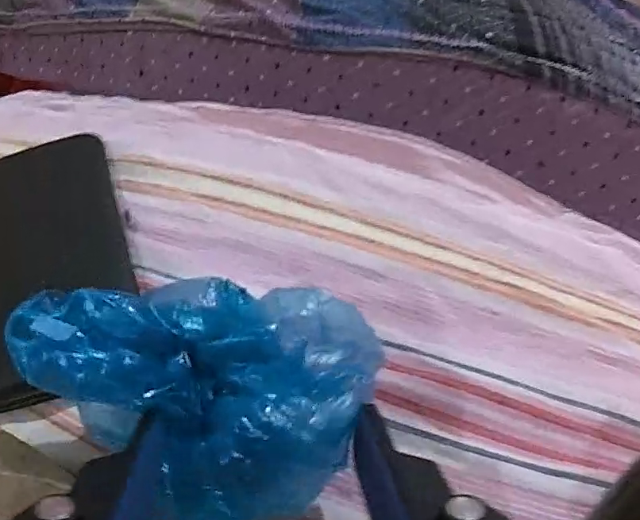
Give me the range from the camera to pixel x=69, y=459.
132 mm

Which is closer to where the photo was taken from, pixel x=542, y=409 or pixel x=532, y=313?
pixel x=542, y=409

Camera distance of pixel x=450, y=63?
589 mm

